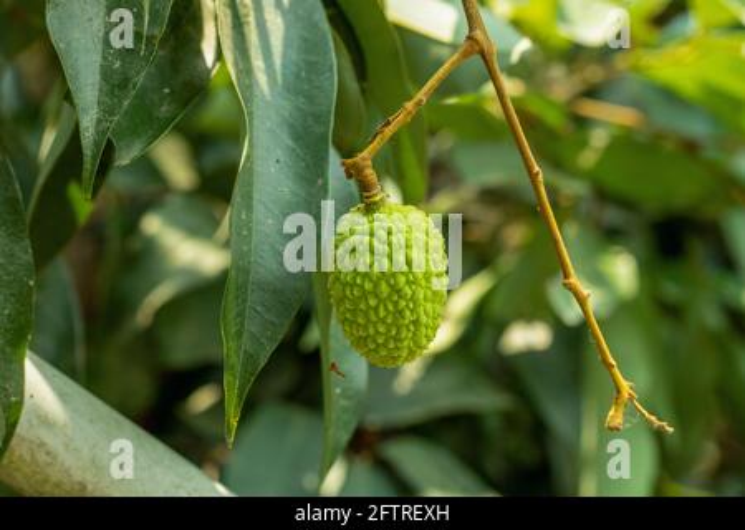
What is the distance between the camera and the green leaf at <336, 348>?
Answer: The camera sees the green leaf at <336, 348> at a depth of 421 mm.
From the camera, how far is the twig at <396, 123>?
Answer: The estimated depth of the twig at <396, 123> from the camera is 374 mm.
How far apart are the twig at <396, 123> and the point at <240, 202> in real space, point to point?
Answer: Between the twig at <396, 123> and the point at <240, 202>, the distance is 35 mm.
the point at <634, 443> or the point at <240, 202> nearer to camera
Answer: Of the point at <634, 443> and the point at <240, 202>, the camera is closer to the point at <240, 202>.
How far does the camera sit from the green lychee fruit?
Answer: The green lychee fruit lies at roughly 385 mm from the camera.
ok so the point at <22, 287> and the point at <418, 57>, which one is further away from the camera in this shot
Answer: From the camera's viewpoint, the farther of the point at <22, 287> and the point at <418, 57> is the point at <418, 57>.
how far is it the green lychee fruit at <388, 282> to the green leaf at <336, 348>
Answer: The distance from the green lychee fruit at <388, 282> to the green leaf at <336, 348> is 40 mm.
